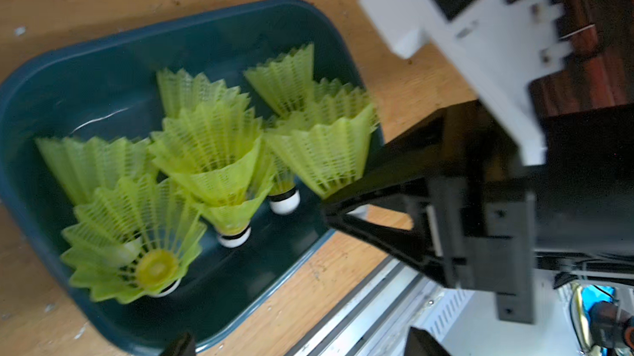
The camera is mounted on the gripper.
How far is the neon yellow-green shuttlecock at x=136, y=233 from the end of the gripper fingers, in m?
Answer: 0.13 meters
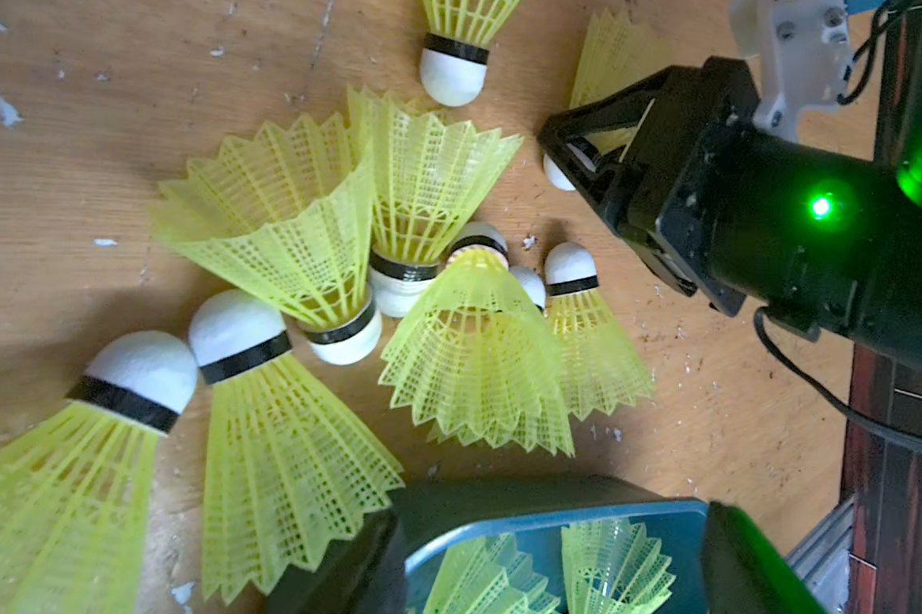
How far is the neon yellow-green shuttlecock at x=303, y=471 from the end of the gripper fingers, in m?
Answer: 0.10 meters
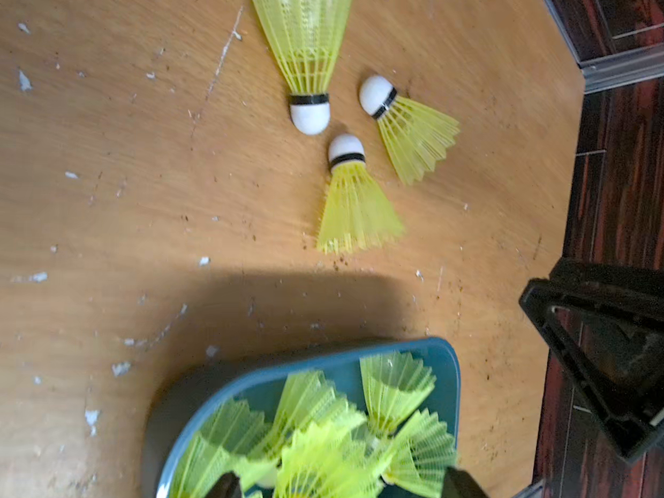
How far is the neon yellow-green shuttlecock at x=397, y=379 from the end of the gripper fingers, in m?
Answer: 0.20 meters
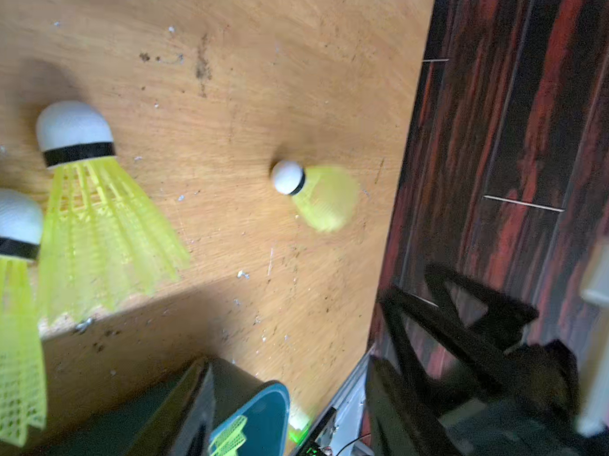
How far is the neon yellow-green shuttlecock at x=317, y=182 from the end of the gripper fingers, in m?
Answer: 0.25 meters
